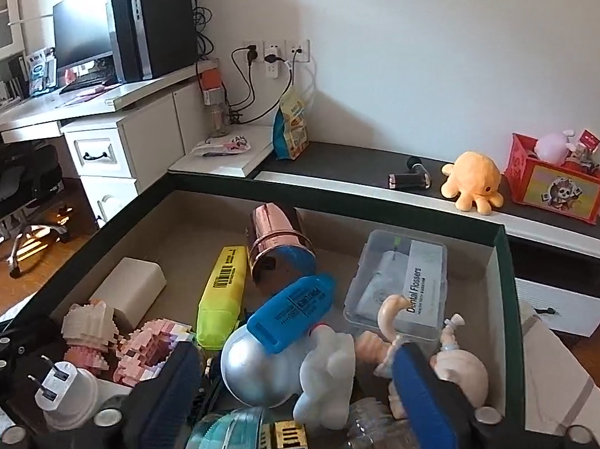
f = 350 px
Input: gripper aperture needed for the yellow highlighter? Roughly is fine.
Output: Approximately 3 cm.
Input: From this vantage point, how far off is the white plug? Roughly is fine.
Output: Approximately 13 cm.
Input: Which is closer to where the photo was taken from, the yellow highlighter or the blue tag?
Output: The blue tag.
